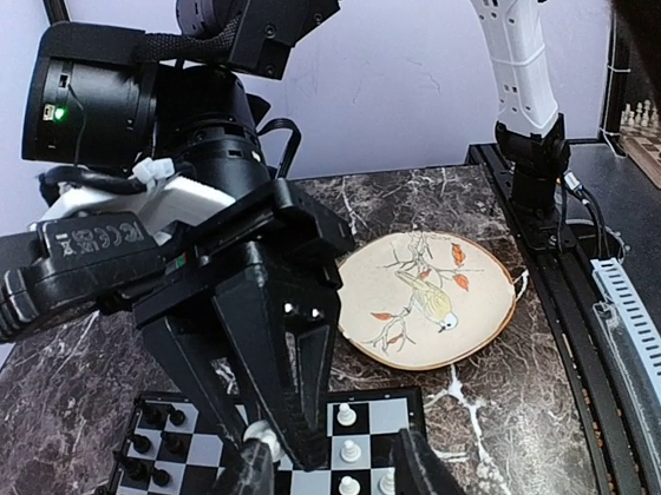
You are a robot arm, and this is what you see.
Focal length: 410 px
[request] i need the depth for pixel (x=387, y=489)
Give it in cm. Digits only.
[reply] 26.5
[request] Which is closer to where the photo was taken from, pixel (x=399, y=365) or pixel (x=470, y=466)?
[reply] pixel (x=470, y=466)
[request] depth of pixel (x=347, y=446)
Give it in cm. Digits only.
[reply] 28.5
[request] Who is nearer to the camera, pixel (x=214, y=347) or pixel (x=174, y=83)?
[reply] pixel (x=214, y=347)
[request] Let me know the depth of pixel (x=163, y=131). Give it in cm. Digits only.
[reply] 18.7
